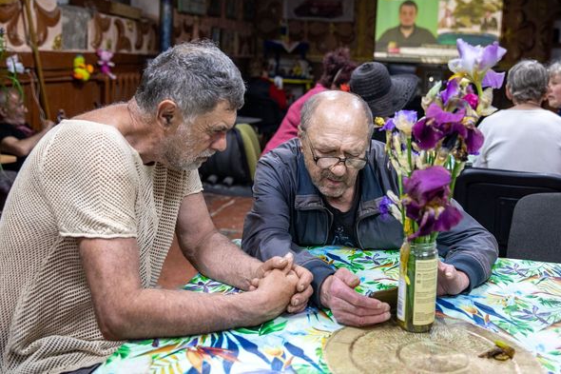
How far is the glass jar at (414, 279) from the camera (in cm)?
130.6
